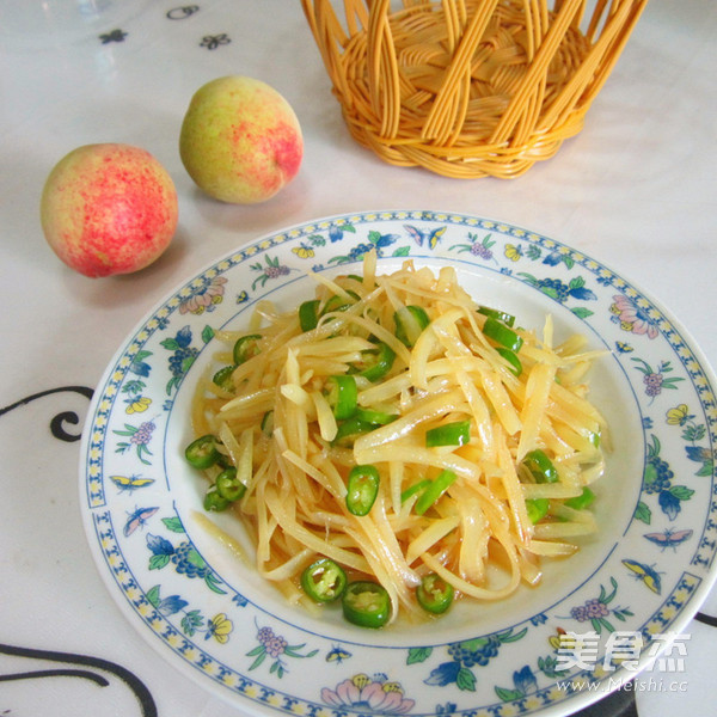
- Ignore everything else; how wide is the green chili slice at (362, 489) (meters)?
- 0.011 m.
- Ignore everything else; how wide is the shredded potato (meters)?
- 0.152 m.
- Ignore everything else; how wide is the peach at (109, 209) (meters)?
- 0.061 m.
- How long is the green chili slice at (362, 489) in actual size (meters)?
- 0.018 m.
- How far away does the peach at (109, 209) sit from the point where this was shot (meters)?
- 0.470 m.
